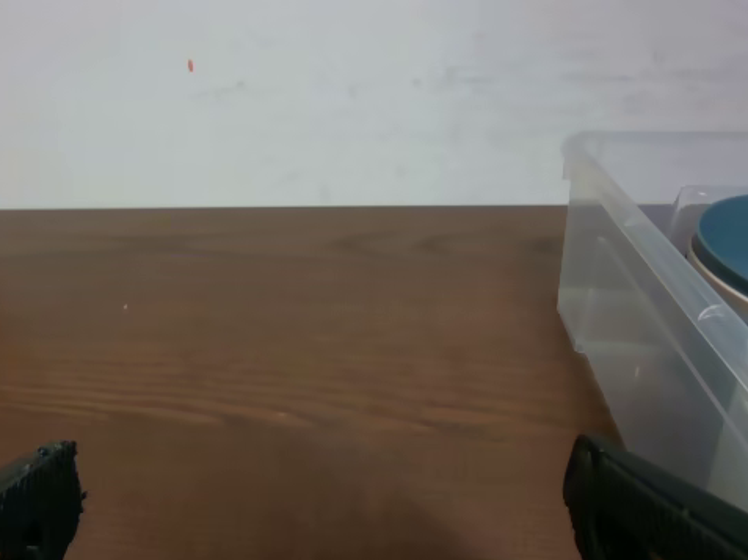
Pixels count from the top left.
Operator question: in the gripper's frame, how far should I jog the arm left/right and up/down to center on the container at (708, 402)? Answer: It's 0.155 m right and 0.056 m down.
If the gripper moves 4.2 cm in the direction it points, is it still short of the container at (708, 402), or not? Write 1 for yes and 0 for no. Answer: 1
